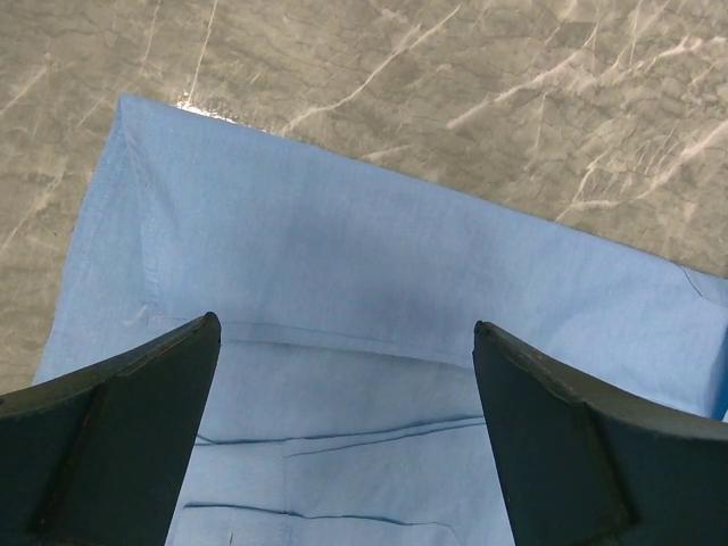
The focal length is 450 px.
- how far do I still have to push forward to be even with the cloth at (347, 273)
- Around 2.5 inches forward.
